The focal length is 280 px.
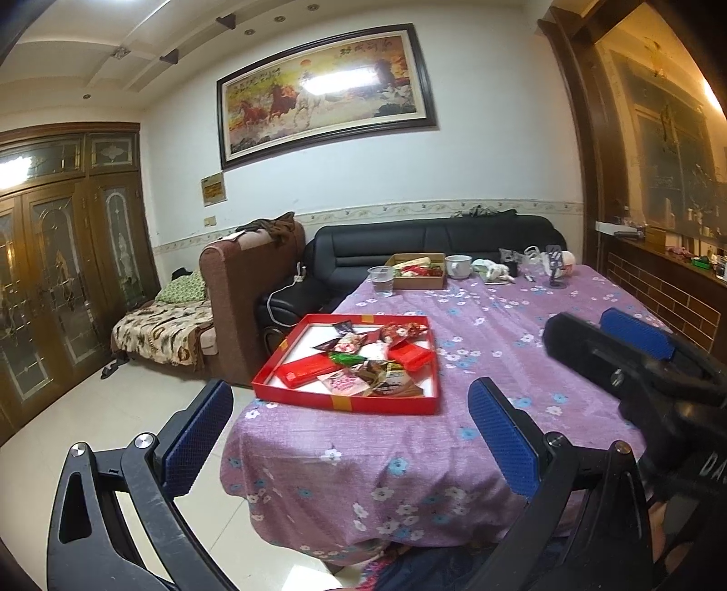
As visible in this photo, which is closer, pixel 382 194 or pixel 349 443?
pixel 349 443

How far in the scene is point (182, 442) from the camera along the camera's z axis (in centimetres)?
6.8

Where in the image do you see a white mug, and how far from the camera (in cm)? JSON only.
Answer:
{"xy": [458, 266], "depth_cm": 83.5}

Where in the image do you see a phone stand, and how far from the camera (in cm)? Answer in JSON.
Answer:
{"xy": [555, 268], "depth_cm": 68.8}

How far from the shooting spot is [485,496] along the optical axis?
22.6 cm

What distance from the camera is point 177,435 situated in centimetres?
7.0

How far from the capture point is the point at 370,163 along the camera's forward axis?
195.4cm

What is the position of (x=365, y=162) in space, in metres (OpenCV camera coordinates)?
(0.120, -1.040, 1.961)

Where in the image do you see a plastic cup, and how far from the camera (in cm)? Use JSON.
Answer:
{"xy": [382, 281], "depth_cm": 77.5}

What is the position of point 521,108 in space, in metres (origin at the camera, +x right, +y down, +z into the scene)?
(1.318, -1.453, 1.466)

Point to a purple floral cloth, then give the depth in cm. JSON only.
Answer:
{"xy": [500, 346], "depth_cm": 46.3}

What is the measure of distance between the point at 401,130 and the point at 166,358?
240.8 centimetres

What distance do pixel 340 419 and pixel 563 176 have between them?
2344mm

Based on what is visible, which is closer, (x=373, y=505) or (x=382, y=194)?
(x=373, y=505)

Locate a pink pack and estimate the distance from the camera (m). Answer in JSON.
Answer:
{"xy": [342, 381], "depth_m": 0.377}

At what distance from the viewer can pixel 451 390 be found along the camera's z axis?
1.203 ft

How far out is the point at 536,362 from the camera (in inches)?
15.40

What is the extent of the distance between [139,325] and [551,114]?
12.204 ft

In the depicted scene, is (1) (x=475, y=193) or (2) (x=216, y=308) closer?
(2) (x=216, y=308)

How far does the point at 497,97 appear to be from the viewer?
149.4 centimetres

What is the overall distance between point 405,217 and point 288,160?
42.32 inches

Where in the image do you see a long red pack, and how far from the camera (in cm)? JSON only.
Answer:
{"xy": [302, 369], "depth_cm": 42.5}

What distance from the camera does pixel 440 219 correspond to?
187.0 centimetres
